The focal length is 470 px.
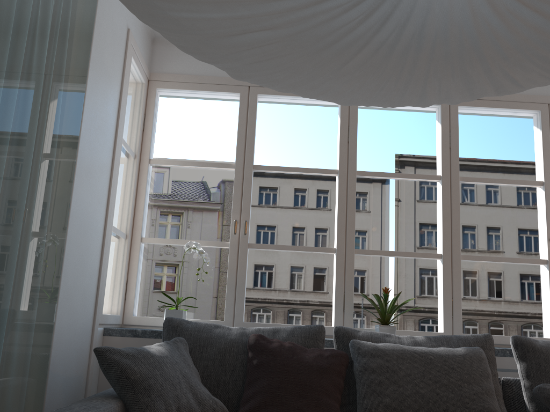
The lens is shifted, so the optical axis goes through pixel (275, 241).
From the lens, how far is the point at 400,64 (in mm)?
1050

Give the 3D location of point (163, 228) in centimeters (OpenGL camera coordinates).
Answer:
(-1437, 166, -6122)

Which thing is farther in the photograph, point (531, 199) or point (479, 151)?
point (531, 199)

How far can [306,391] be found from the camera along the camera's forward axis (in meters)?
2.06

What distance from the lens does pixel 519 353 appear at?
7.84 ft

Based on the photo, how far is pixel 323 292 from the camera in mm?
57409

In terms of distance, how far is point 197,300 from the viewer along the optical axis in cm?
5946

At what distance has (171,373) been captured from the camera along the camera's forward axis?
196 cm

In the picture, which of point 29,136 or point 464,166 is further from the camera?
point 464,166

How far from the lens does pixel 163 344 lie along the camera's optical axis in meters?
2.14

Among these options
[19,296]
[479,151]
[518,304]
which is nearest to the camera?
[19,296]

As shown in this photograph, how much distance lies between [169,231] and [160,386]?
199ft

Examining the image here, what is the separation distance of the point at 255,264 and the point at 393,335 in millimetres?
57782

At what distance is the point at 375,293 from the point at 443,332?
5370 centimetres

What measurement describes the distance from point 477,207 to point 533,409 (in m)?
52.0

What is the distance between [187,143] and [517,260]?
28808 millimetres

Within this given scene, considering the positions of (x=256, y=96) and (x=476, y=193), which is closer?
(x=256, y=96)

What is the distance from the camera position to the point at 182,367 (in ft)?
6.75

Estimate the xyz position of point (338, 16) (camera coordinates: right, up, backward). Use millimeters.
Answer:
(121, 431, -910)

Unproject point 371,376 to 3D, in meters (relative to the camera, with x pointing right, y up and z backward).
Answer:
(0.44, -0.61, -2.13)

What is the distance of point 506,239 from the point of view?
4828cm

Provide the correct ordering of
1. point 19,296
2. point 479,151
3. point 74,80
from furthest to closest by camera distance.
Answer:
point 479,151 > point 74,80 > point 19,296

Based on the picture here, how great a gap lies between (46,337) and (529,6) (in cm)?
195
